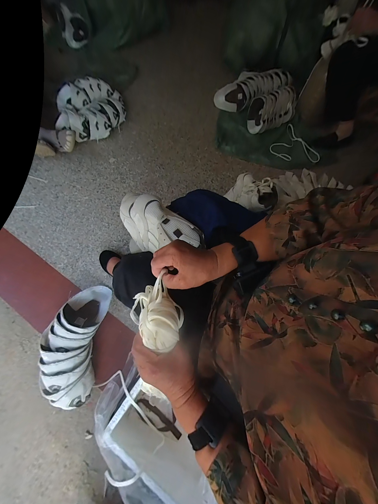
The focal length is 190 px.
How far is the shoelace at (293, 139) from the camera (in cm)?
112.0
